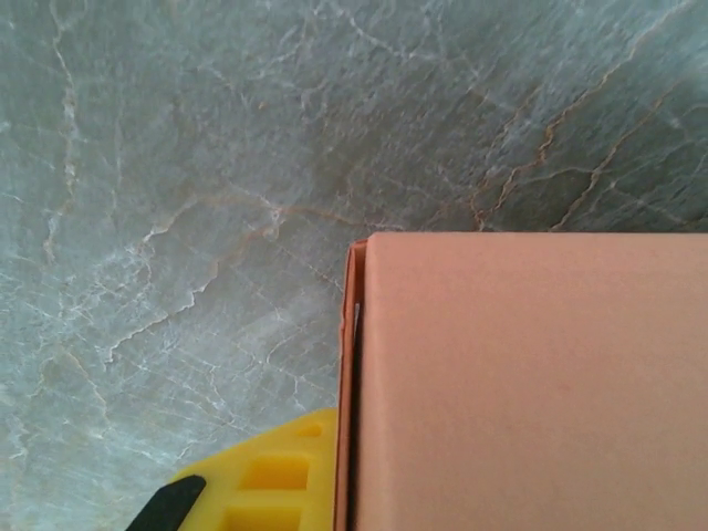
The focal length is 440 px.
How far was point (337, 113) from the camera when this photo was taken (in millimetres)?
96

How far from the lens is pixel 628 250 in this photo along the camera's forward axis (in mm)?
60

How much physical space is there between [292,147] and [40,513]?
29.6 centimetres

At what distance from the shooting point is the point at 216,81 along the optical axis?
0.309 feet

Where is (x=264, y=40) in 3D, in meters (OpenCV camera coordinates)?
(-0.017, -0.046, 0.088)

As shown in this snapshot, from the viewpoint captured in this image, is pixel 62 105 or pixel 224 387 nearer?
pixel 62 105

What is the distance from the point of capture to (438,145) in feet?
0.323

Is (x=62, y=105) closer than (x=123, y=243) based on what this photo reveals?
Yes

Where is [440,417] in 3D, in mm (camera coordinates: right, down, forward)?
(10, 16, 46)

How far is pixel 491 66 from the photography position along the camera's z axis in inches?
3.44

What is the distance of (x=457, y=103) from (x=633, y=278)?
0.053 metres

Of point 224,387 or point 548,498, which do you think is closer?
point 548,498

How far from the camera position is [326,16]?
8.4cm

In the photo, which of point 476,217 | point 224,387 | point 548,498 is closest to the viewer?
point 548,498

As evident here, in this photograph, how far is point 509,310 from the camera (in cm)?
5.4

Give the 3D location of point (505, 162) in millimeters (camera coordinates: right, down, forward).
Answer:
(36, -24, 100)

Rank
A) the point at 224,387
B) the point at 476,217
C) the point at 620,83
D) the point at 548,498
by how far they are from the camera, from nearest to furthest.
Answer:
the point at 548,498
the point at 620,83
the point at 476,217
the point at 224,387

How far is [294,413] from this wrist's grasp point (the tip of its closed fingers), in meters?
0.083

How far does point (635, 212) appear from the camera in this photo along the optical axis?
10.4 centimetres

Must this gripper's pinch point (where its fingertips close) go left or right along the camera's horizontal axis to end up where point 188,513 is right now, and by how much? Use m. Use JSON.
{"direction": "left", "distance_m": 0.022}

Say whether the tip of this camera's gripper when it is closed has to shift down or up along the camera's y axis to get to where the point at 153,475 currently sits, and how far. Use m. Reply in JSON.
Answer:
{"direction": "down", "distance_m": 0.070}

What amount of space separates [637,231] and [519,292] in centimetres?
7.3

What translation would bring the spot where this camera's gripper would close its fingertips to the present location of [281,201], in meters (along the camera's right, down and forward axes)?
(-0.018, -0.051, 0.018)

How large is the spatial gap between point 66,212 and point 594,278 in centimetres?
12.8

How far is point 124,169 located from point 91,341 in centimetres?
7.6

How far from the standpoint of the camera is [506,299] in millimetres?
55

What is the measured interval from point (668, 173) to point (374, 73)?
70 mm
